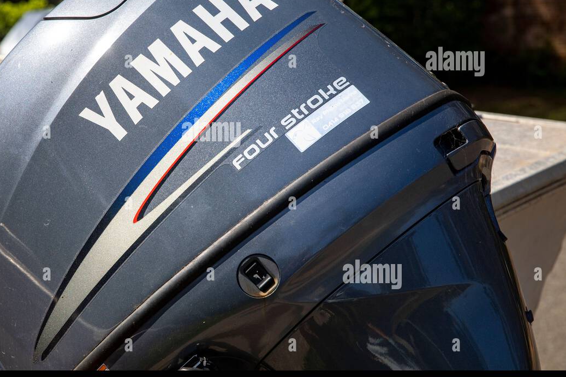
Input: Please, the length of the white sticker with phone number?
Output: 0.10 metres
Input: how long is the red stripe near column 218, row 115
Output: 0.33 metres
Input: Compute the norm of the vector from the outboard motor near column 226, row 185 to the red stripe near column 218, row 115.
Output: 0.09 metres
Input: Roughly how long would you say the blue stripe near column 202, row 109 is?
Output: 0.35 metres
